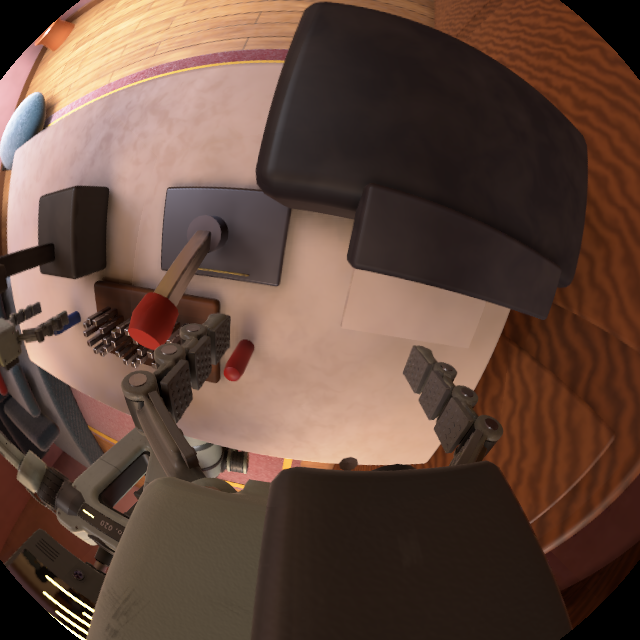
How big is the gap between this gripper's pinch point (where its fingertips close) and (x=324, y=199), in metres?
0.101

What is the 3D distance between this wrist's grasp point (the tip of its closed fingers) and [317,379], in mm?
231

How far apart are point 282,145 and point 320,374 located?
308mm

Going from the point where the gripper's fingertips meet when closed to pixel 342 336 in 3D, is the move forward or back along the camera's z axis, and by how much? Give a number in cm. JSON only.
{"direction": "forward", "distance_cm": 19.0}

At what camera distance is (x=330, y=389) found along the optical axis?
0.374 meters

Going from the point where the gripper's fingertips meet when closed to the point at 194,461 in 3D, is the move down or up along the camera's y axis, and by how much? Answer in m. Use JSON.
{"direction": "down", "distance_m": 0.023}

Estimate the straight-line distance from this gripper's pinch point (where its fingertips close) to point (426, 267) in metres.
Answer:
0.090

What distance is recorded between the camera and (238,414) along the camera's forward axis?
0.397 meters

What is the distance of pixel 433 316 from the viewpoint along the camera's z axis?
0.264 metres

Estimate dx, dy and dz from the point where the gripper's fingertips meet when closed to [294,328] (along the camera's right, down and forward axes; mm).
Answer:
(-37, -5, 185)

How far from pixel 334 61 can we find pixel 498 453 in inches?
23.36

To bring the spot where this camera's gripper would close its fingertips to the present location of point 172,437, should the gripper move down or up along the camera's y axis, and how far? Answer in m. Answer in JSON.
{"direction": "down", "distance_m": 0.017}

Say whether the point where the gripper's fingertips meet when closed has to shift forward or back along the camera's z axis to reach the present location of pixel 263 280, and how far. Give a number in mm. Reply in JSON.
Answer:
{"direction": "forward", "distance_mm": 147}

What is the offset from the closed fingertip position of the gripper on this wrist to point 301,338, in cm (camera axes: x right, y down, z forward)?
(-2.7, 1.0, 19.1)

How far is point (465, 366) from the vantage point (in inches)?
14.37

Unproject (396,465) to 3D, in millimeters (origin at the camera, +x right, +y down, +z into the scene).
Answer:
(10, 19, 26)

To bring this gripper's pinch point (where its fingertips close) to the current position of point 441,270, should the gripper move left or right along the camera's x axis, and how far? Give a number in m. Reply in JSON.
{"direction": "right", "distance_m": 0.085}

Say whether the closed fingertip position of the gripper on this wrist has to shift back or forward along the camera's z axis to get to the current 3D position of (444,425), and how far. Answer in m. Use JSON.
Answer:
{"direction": "back", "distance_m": 0.050}

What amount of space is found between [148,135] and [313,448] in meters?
0.620

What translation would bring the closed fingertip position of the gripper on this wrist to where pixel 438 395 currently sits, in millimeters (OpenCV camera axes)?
(59, 22, -40)
